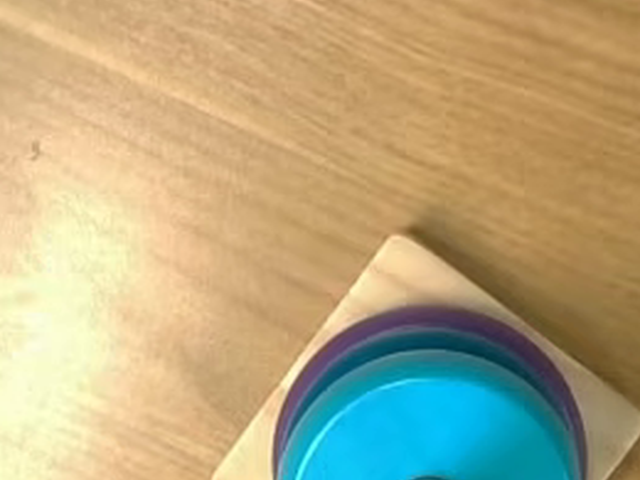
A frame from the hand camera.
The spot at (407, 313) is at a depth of 23.3 centimeters.
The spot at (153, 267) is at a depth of 27.1 centimeters.
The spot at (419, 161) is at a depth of 26.3 centimeters.
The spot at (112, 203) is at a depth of 27.2 centimeters.
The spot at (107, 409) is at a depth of 27.2 centimeters.
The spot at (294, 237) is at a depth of 26.6 centimeters.
